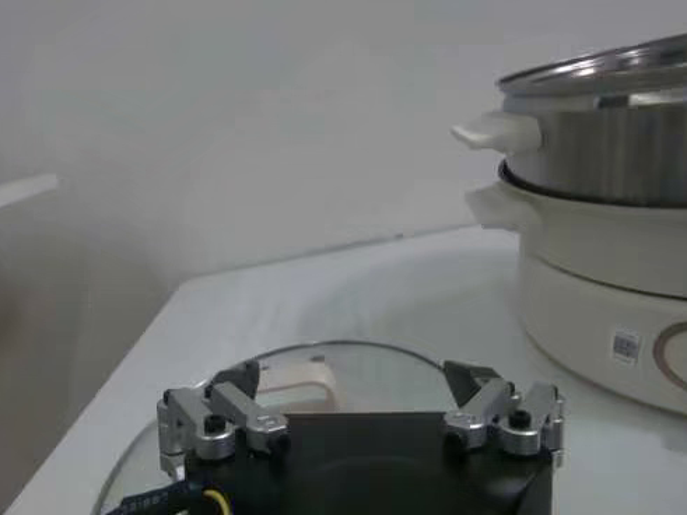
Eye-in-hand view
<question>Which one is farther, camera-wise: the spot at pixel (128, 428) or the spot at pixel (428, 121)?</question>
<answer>spot at pixel (428, 121)</answer>
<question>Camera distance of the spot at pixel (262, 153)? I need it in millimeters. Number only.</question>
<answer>680</answer>
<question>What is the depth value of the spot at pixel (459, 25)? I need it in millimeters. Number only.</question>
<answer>620</answer>
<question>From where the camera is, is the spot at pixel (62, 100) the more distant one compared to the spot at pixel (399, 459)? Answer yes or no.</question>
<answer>Yes.</answer>
